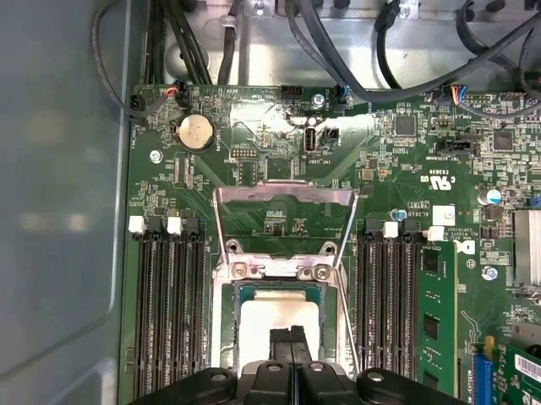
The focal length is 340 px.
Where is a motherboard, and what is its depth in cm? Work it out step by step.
Location: (374, 227)
Opposite edges: (126, 244), (535, 245)
Size in pixels = sqrt((535 - 126)**2 + (245 - 244)**2) = 409 px
Real size ~ 22.6 cm
Distance from the camera = focal length * real size / size in pixels = 340 * 22.6 / 409 = 18.8 cm
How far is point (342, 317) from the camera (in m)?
0.19
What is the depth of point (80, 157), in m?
0.15
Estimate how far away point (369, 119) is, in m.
0.20
